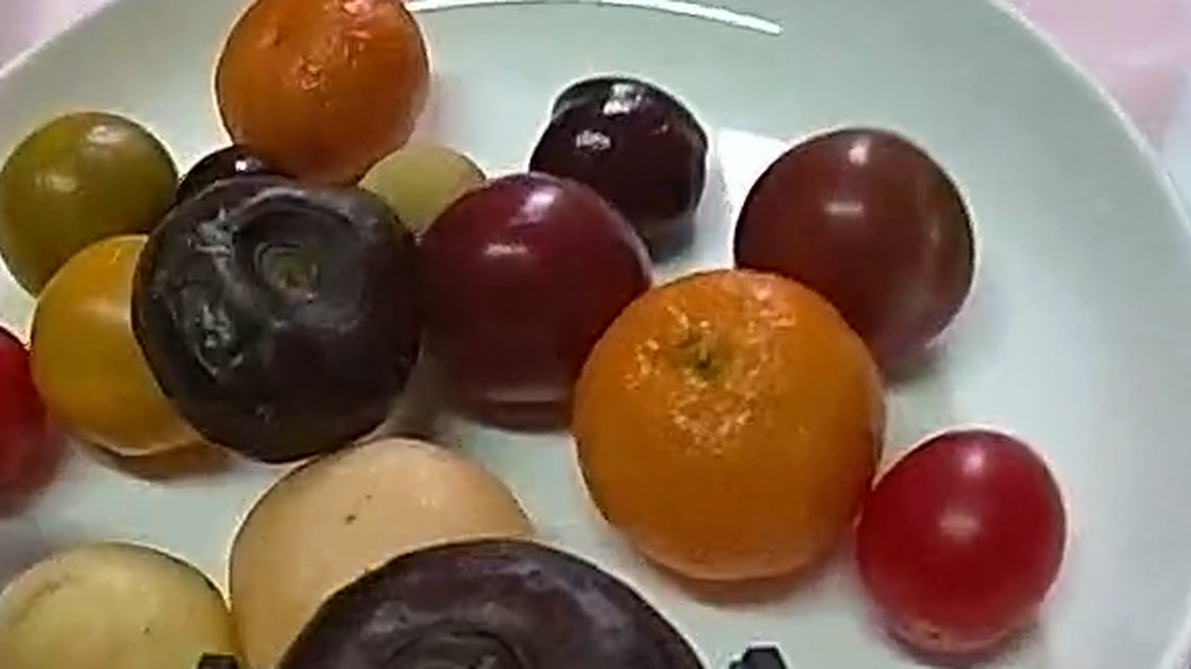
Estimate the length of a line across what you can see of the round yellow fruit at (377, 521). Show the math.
True size ~ 4.1 cm
Endpoints: (231, 601), (480, 465)
Apparent size = sqrt((480 - 231)**2 + (601 - 465)**2) = 284 px
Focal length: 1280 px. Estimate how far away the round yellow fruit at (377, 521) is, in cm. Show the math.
Depth = focal length * true size / apparent size = 1280 * 4.1 / 284 = 18.5 cm
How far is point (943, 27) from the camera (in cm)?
24.4
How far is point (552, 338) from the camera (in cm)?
20.2
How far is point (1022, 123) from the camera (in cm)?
22.9
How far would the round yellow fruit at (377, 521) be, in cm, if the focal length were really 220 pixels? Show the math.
Depth = focal length * true size / apparent size = 220 * 4.1 / 284 = 3.2 cm
